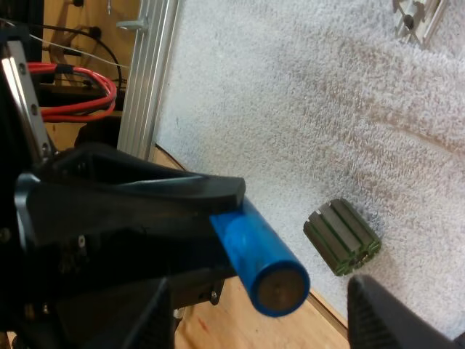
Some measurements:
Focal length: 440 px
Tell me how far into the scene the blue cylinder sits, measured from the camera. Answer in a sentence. It's about 0.123 m away.
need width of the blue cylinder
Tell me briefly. About 0.017 m.
